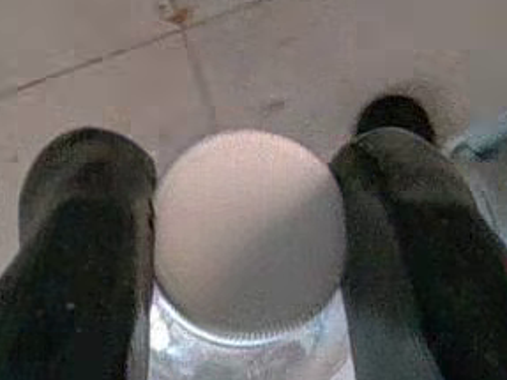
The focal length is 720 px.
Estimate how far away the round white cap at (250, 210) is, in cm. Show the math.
Real span ≈ 2.6 cm
Edges: (250, 131), (250, 334)
Apparent span = 334 - 131 = 203 px
Depth = focal length × real span / apparent span = 720 × 2.6 / 203 = 9.2 cm
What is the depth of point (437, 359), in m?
0.061
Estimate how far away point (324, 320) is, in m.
0.101
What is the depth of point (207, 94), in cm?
63.6
